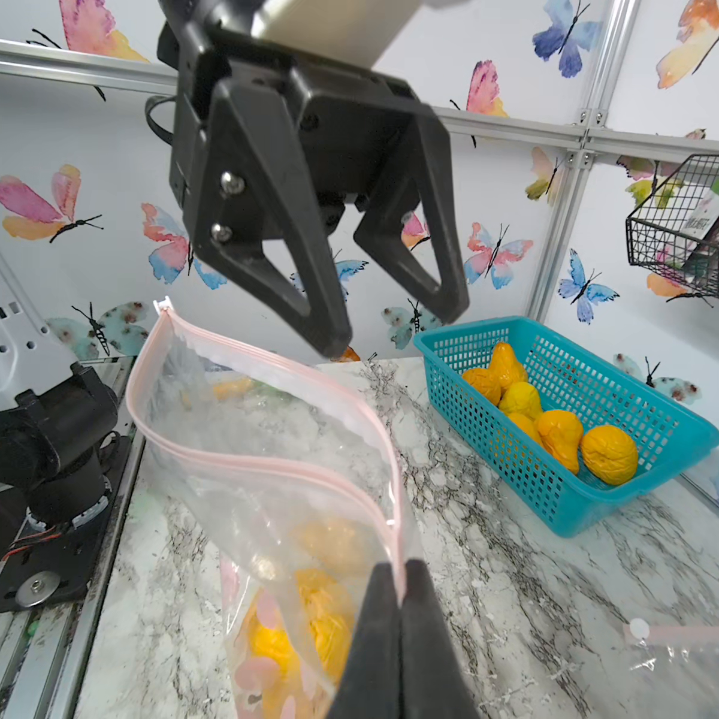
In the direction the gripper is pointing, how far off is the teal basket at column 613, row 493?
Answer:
Approx. 0.228 meters.
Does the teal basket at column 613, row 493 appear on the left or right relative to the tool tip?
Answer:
Right.
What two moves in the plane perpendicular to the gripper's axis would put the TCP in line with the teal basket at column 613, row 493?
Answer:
Right: 0.213 meters; down: 0.192 meters.
